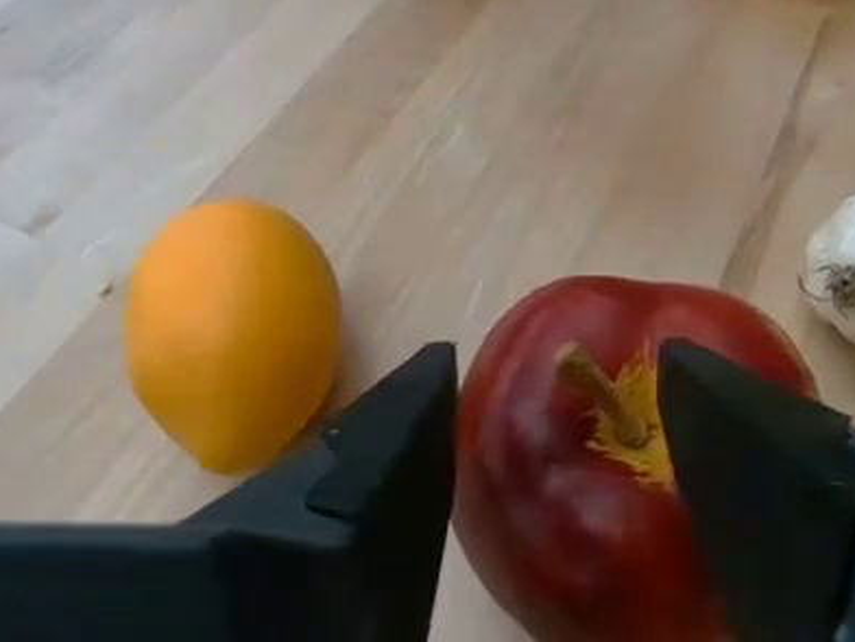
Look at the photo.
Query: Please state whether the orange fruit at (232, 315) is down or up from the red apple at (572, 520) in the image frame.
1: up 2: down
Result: 1: up
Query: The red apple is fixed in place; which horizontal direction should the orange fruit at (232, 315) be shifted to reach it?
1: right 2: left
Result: 1: right
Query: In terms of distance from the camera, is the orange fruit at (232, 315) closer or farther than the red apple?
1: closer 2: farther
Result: 2: farther
